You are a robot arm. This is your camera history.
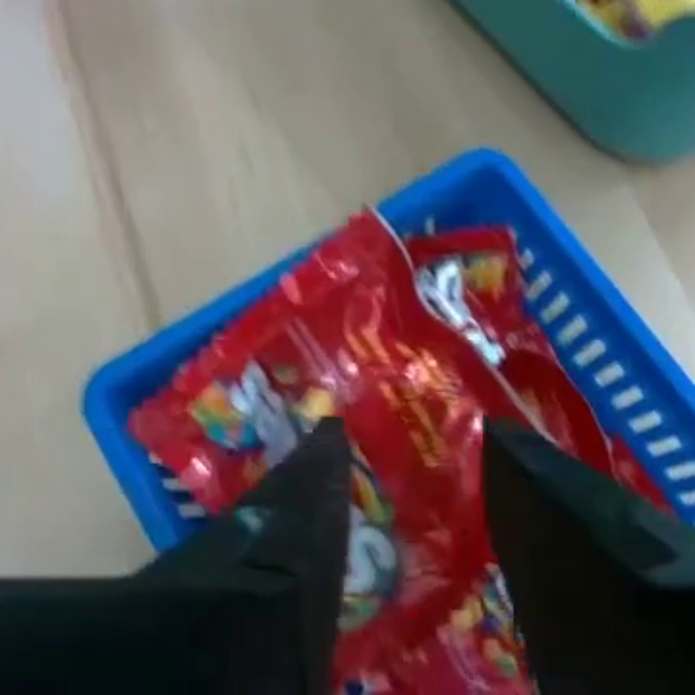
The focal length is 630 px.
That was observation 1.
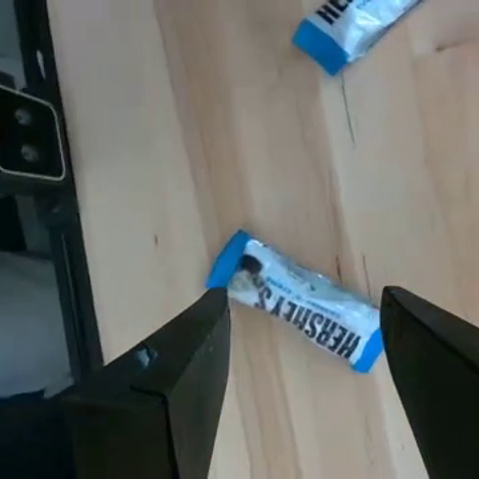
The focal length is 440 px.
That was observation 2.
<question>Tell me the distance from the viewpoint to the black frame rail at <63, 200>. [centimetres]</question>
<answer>23.3</answer>
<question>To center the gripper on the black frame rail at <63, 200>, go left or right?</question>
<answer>left</answer>
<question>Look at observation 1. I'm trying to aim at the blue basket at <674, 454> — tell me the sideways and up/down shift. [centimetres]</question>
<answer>right: 6.0, then down: 2.0</answer>
